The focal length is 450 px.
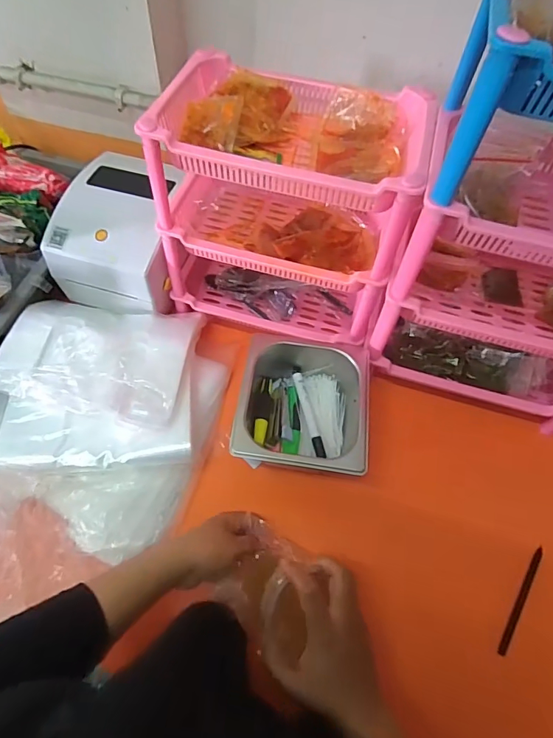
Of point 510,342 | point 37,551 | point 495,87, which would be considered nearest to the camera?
point 495,87

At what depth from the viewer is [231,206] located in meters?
0.66

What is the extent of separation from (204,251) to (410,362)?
1.108ft

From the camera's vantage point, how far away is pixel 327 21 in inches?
24.18

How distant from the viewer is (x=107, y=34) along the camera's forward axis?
1.993ft

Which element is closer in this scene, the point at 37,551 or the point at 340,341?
the point at 37,551

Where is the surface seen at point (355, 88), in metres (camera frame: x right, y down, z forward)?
(0.096, -0.345, 0.528)

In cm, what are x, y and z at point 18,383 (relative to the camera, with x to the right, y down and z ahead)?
(-33.2, 1.7, 56.6)

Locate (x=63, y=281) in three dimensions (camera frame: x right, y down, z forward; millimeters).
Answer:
(-328, -136, 668)

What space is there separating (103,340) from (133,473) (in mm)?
184

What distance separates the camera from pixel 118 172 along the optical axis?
67.9cm

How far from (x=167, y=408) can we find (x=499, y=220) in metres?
0.43

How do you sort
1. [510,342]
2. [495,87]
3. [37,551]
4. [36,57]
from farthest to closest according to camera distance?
[36,57] > [510,342] > [37,551] > [495,87]

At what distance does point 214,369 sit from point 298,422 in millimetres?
152

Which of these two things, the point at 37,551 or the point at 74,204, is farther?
the point at 74,204

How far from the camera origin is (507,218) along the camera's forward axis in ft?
1.49

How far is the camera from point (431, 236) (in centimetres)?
43.9

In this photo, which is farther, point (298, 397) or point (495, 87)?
point (298, 397)

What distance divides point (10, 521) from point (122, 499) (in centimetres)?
12.3

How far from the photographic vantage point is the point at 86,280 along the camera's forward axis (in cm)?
65.5

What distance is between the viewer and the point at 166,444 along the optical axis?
567mm

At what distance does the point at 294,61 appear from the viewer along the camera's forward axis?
65.2 centimetres

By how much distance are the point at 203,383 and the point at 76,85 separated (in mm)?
518
